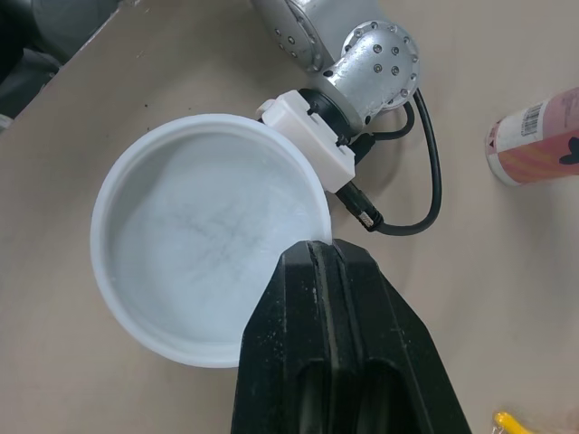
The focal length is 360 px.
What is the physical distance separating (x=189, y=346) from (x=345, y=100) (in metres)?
0.149

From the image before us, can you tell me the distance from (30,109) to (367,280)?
0.237m

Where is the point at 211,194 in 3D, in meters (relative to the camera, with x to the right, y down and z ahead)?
(-0.024, -0.008, 0.109)

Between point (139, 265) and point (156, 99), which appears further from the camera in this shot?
point (156, 99)

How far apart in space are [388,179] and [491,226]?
0.116 meters

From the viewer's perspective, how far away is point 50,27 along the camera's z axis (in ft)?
1.098

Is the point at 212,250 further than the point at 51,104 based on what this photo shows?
No

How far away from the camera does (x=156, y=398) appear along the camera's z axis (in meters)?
0.222

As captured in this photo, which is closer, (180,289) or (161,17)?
(180,289)

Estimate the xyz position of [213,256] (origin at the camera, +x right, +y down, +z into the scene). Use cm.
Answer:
(-2.4, 1.1, 11.2)

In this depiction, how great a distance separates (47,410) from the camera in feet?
0.678

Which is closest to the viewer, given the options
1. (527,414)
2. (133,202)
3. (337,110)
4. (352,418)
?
(352,418)

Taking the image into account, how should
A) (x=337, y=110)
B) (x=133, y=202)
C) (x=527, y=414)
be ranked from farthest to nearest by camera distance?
(x=527, y=414)
(x=337, y=110)
(x=133, y=202)

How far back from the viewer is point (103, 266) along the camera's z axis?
0.094 metres

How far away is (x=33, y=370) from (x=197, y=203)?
0.181m

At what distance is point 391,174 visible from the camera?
28.4 cm

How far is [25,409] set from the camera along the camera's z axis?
0.204 metres

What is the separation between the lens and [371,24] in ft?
0.647

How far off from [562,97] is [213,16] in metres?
0.265

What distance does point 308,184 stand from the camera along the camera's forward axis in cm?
10.4

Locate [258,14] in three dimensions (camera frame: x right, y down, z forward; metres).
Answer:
(-0.023, -0.150, 0.255)

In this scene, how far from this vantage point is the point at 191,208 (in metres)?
0.109

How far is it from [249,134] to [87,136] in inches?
6.67
